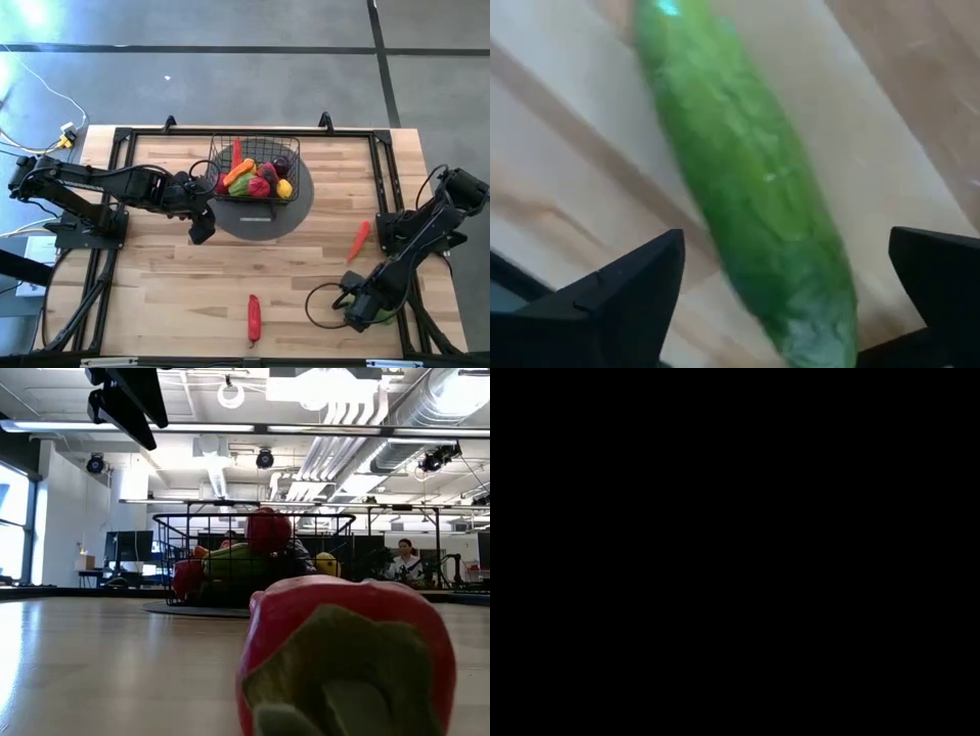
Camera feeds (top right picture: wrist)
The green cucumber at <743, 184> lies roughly 2.6 centimeters from the fingertips.
